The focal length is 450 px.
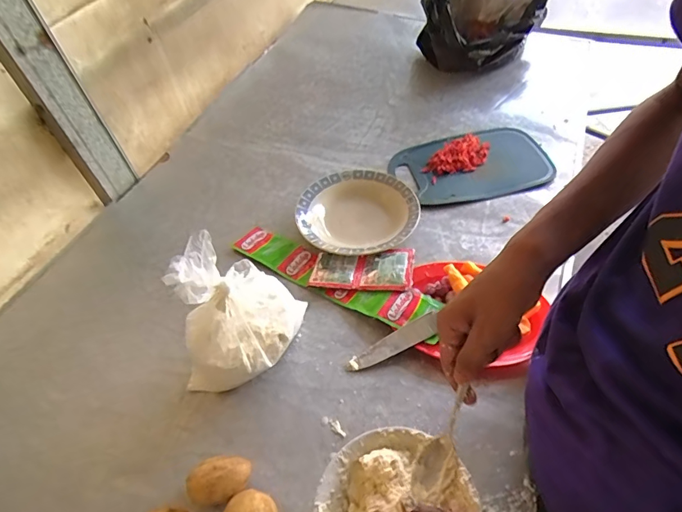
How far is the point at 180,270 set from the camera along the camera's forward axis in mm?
422

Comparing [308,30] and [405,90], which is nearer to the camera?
[405,90]

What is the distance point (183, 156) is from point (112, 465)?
0.58m

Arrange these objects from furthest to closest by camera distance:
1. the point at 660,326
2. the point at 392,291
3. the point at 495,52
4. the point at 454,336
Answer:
the point at 495,52 > the point at 392,291 > the point at 454,336 > the point at 660,326

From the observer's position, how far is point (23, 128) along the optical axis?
703mm

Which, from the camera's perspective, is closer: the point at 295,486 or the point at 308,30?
the point at 295,486

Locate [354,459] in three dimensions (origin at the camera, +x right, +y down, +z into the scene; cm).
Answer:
(1.5, 21.2, 46.5)

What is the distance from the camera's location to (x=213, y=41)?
3.443 feet

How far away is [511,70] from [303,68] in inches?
20.28

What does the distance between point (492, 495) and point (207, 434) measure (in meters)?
0.33

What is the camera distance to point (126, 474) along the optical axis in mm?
521

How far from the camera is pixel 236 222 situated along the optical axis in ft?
2.60

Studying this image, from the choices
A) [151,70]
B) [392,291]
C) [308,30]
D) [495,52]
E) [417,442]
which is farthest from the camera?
[308,30]

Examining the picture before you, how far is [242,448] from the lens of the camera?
52.8 centimetres

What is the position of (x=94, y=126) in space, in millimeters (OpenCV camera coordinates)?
(-403, -212, 764)

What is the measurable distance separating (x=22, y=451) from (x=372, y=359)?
16.72 inches

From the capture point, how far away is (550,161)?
829 millimetres

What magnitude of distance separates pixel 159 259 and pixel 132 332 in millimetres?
140

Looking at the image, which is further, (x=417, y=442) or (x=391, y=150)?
(x=391, y=150)

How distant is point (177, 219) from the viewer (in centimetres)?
80.6

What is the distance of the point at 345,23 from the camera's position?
4.117ft

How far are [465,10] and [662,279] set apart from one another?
1098 millimetres

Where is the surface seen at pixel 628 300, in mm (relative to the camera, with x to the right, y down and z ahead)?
(207, 32, 306)
